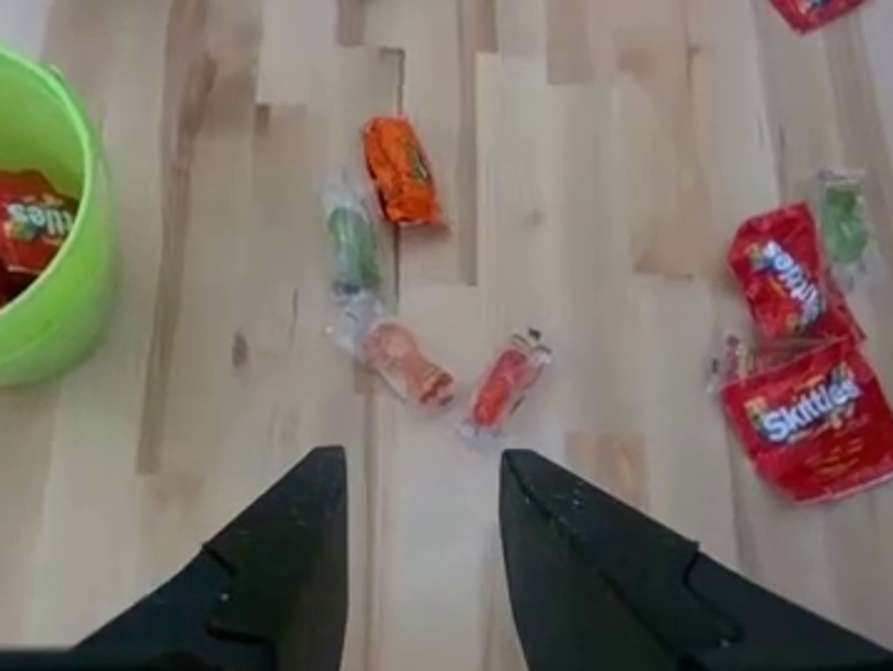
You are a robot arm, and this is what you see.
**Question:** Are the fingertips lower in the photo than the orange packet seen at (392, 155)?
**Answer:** Yep.

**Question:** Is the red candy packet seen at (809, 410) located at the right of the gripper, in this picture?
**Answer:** Yep.

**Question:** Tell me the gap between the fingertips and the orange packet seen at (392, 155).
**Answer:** 365 mm.

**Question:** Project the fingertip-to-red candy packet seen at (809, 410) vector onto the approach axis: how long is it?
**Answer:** The red candy packet seen at (809, 410) is 284 mm ahead.

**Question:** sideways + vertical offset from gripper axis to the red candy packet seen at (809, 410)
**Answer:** The in-plane displacement from the gripper axis to the red candy packet seen at (809, 410) amounts to 225 mm right and 120 mm down.

